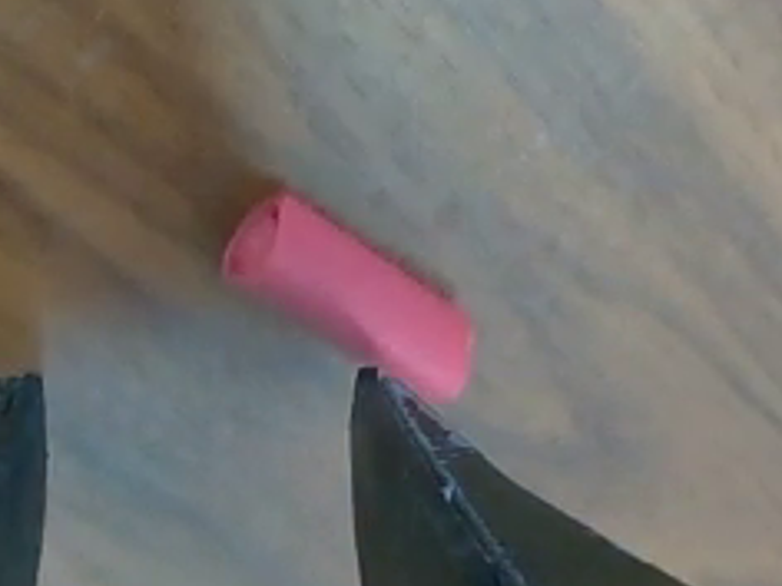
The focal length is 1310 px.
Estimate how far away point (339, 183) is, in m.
0.15
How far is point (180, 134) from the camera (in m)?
0.15
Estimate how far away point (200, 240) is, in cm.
15.3
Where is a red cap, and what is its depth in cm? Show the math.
Pixel: (286, 253)
Edge pixels: (331, 340), (383, 255)
Size in pixels = √((383 - 331)² + (340 - 255)²) = 100 px
Real size ≈ 1.2 cm
Distance = focal length · real size / size in pixels = 1310 · 1.2 / 100 = 15.7 cm
